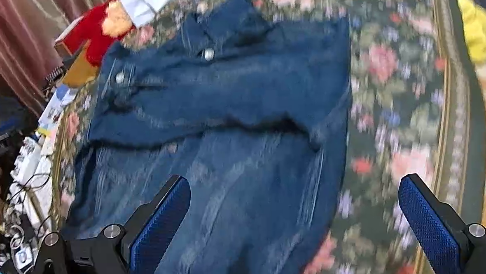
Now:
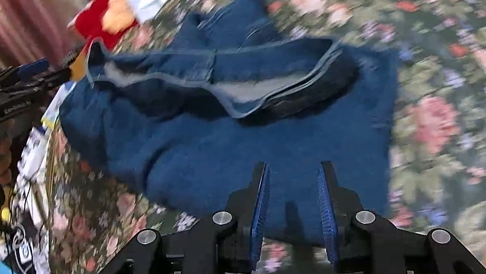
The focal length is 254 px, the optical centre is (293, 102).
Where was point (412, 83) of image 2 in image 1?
[363, 41]
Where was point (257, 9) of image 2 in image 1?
[246, 3]
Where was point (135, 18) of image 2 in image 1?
[132, 24]
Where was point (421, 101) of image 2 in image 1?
[370, 50]
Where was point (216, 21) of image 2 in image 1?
[212, 16]
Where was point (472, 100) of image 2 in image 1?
[409, 46]
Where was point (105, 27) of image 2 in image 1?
[105, 32]
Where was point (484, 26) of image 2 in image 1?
[420, 4]
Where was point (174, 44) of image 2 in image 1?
[177, 36]
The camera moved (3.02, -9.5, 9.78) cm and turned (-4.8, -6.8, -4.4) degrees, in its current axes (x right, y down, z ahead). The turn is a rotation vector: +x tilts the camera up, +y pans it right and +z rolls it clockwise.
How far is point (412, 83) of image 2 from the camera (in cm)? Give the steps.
Same point in image 1: (363, 41)
Lens distortion: too large to triangulate
Depth ≈ 25.1 cm
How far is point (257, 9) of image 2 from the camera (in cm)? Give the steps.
Same point in image 1: (246, 3)
Lens distortion: too large to triangulate
Depth ≈ 33.0 cm
